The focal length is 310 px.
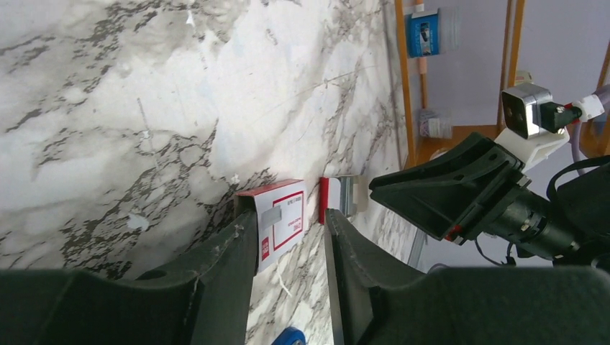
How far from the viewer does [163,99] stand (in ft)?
0.40

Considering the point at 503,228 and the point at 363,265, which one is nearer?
the point at 363,265

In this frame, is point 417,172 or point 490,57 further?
point 490,57

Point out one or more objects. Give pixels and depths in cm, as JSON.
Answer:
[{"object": "sleeve", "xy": [284, 219], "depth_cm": 18.1}]

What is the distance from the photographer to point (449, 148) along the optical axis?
0.59 meters

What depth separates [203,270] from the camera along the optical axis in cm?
7.6

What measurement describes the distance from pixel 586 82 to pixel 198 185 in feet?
2.37

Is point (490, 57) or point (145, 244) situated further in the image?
point (490, 57)

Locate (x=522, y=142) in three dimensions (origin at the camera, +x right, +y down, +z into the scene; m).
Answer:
(0.198, -0.031, 0.284)

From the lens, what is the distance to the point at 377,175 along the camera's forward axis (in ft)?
1.33

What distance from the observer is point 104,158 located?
102 millimetres

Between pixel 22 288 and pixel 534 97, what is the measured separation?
1.084 feet

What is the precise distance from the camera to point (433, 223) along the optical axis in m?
0.30

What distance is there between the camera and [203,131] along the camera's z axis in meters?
0.14

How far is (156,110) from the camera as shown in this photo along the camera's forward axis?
119 millimetres

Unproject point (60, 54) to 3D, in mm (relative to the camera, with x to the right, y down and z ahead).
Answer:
(-72, -36, 90)

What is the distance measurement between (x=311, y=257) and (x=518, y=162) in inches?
7.60

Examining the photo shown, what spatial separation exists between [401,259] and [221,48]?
53.6 cm
